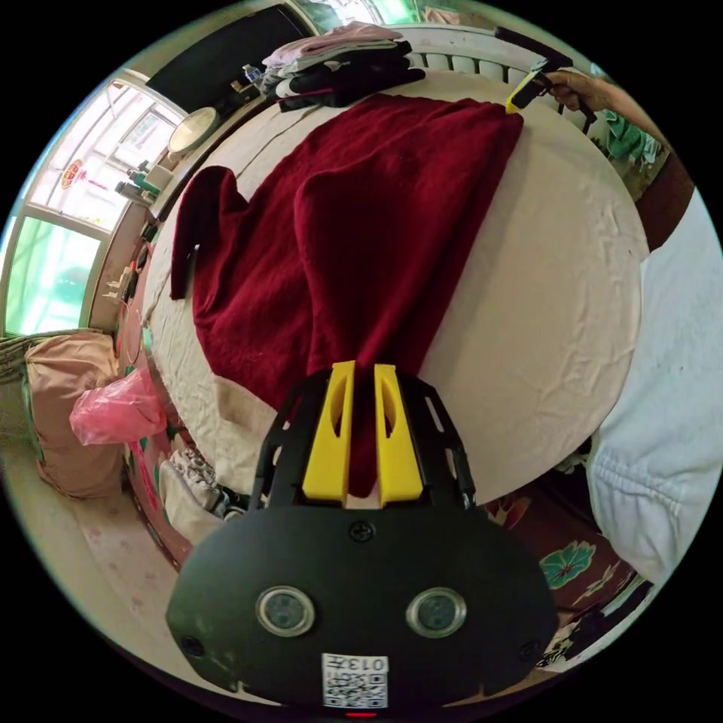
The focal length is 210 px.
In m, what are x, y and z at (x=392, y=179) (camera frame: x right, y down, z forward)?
(0.034, -0.235, 0.205)

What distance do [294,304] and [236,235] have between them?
0.205m

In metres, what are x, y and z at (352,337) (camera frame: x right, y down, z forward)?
(-0.014, -0.030, 0.221)

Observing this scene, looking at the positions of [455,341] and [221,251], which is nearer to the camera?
[455,341]

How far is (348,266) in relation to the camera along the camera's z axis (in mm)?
217

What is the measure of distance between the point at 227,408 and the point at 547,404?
1.375 feet

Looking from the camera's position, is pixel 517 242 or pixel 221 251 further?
pixel 221 251

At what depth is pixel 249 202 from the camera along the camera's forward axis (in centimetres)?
29.9

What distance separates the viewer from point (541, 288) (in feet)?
0.599

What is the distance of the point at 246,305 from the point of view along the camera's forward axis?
0.274 meters

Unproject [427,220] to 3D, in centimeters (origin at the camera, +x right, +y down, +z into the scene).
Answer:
(6.9, -16.1, 19.7)

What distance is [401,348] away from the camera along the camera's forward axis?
21.2 cm

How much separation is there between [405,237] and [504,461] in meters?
0.270

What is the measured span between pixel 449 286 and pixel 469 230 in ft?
0.246

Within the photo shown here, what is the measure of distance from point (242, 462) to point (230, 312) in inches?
9.39

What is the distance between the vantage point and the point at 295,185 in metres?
0.282

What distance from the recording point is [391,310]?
0.204 metres

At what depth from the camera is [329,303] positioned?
0.216 meters

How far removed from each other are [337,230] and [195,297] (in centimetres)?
32.2

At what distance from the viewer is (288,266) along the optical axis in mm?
260
